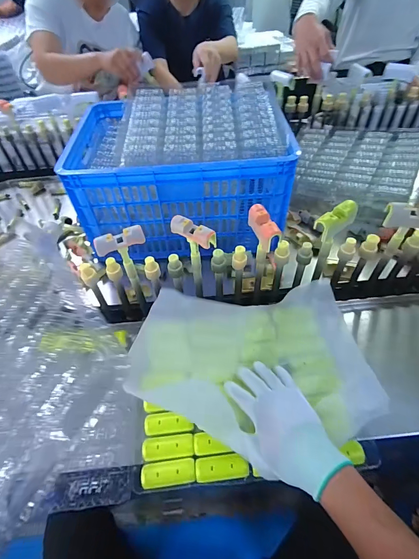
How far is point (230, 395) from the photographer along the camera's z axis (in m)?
0.520

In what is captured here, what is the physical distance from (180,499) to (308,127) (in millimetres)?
1380

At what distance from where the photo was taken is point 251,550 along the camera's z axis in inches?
47.55

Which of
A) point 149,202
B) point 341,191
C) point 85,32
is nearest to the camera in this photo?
point 149,202

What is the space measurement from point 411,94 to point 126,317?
109.8cm

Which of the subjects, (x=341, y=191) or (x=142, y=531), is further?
(x=142, y=531)

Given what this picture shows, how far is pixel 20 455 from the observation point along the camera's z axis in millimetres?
416

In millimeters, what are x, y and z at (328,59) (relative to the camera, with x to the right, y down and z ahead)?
(336, -625, 811)

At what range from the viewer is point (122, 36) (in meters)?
1.104

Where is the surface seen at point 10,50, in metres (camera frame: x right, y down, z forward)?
(-1.110, -1.277, 1.530)

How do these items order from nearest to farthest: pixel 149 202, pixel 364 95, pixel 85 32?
pixel 149 202, pixel 364 95, pixel 85 32

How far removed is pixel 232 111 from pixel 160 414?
0.623 metres

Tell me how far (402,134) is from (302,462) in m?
0.820

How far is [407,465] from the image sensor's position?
1.238m

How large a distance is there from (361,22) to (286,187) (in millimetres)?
996

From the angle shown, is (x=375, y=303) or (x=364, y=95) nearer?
(x=375, y=303)

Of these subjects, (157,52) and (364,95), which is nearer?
(364,95)

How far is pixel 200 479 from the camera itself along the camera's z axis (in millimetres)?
480

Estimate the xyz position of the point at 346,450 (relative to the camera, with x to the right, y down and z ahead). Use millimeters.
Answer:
(198, 243, 490)

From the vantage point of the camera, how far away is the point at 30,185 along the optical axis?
38.62 inches

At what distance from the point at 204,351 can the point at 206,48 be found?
0.818m

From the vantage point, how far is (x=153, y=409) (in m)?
0.535

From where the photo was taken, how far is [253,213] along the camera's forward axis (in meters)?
0.490
